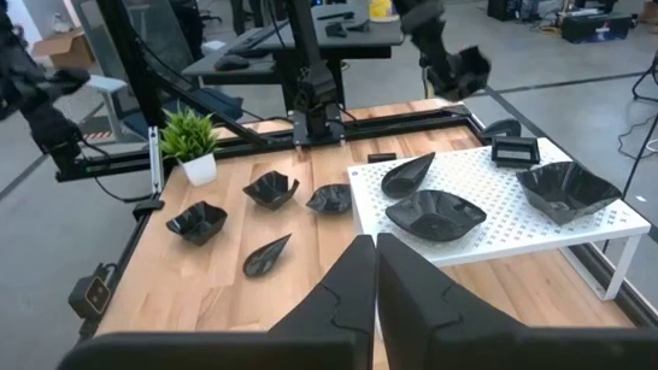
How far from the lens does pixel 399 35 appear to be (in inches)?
45.74

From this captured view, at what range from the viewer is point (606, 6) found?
13.338 feet

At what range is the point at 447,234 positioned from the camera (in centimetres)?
42.0

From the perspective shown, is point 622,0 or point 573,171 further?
point 622,0

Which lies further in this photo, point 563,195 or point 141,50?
point 141,50

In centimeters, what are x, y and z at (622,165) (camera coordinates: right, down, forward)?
(161.2, -10.5, 209.2)

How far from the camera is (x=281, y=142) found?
0.941m

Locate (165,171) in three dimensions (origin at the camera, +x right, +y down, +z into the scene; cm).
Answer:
(-37.2, -3.0, 90.2)

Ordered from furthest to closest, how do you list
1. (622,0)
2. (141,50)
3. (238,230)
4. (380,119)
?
(622,0) → (380,119) → (141,50) → (238,230)

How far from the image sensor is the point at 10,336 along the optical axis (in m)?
1.605

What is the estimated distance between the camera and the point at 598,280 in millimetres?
513

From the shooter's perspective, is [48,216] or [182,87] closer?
[182,87]

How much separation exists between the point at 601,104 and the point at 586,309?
2803 mm

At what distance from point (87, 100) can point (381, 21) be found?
3.334m

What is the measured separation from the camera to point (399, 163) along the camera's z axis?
0.589 metres

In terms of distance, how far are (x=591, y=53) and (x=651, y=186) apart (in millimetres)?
2153

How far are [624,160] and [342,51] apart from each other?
1889 millimetres

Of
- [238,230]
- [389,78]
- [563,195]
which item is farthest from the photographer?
[389,78]

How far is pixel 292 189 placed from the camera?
75.4 cm

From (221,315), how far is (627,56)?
4.170 metres

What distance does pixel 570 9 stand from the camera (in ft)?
13.833

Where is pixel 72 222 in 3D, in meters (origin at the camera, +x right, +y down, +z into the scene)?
(-1.433, 0.209, 2.214)

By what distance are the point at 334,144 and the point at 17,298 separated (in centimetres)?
174.9
